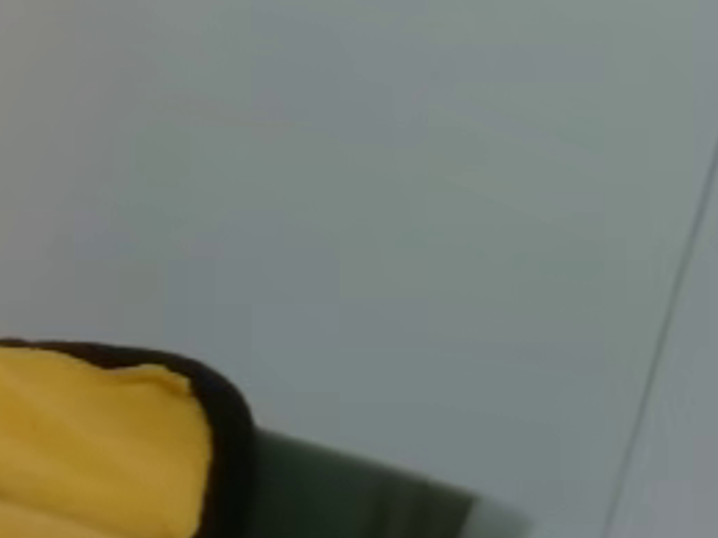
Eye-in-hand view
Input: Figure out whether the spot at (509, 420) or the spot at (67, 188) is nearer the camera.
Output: Going with the spot at (67, 188).
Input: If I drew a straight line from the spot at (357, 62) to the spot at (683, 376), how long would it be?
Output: It comes to 8 in.
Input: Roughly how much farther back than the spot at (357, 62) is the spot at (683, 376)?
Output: About 5 in.
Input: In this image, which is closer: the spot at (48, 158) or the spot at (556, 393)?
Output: Going with the spot at (48, 158).
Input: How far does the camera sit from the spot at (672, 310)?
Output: Looks like 25 in.
